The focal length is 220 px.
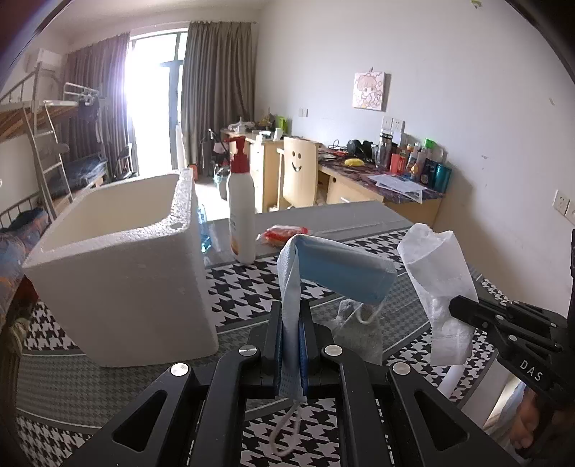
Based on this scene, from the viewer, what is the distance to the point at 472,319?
4.84 inches

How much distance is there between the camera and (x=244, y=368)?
0.235 feet

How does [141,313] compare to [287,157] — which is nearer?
[141,313]

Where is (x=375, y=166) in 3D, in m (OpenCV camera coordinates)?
(0.495, -0.482, 1.136)

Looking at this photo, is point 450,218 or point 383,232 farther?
point 450,218

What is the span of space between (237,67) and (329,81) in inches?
84.56

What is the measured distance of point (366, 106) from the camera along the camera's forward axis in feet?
4.09

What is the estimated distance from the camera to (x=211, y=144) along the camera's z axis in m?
2.75

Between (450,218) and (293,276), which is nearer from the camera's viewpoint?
(293,276)

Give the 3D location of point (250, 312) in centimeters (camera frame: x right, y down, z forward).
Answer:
(-5.0, 8.0, 27.7)

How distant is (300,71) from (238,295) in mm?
2445

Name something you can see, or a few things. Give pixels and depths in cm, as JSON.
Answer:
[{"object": "blue face mask", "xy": [338, 269], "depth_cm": 13.2}, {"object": "sock", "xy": [356, 334], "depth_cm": 23.3}, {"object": "checked worktop", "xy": [244, 287], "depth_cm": 31.3}, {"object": "white foam box", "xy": [122, 273], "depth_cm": 12.2}, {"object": "pump bottle", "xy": [242, 208], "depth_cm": 30.5}]

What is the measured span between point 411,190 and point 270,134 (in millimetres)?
1379

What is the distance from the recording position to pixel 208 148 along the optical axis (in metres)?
2.76

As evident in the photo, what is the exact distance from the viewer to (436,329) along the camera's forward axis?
15.5 centimetres

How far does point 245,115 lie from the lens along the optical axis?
3.07m

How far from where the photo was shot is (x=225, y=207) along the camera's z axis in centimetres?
226.0

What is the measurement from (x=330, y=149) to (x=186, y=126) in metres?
2.62
